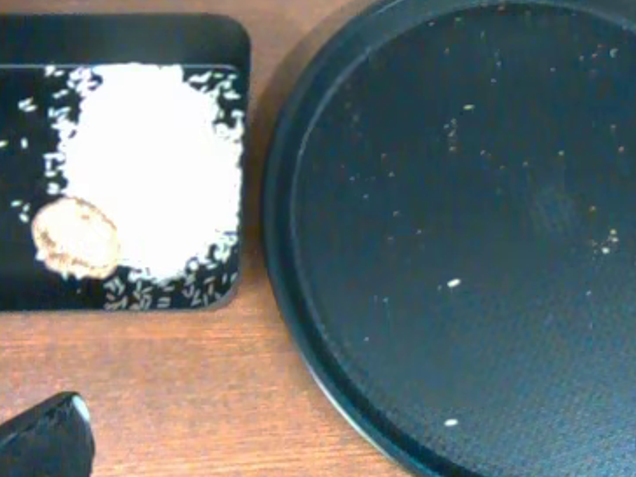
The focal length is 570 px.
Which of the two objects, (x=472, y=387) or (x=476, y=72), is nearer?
(x=472, y=387)

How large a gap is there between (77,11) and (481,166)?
29.7cm

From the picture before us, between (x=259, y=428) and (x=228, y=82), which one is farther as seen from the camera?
(x=228, y=82)

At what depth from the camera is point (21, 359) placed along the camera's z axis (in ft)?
1.088

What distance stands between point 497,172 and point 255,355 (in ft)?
0.613

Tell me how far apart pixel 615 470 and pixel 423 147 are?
0.218 m

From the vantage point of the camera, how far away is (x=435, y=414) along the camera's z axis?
0.313 metres

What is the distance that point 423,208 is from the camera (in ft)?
1.146

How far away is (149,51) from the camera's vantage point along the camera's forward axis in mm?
380

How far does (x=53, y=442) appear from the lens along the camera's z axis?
8.9 cm

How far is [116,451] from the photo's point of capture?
1.034 feet

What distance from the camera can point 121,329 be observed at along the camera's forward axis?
33.5 centimetres

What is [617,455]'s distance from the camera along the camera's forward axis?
0.302 m

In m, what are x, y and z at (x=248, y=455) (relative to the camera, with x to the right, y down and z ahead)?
(-0.036, 0.116, 0.312)

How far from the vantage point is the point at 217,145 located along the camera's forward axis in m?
0.365

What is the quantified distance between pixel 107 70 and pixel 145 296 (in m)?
0.157

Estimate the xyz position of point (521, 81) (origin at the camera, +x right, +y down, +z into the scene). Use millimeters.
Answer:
(140, -108, 375)

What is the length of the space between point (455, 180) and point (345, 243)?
8.1 centimetres

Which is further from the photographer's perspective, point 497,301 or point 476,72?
point 476,72

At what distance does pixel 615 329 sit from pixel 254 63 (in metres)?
0.287

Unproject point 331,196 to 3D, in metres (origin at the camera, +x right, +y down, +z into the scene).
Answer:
(0.009, -0.026, 0.353)
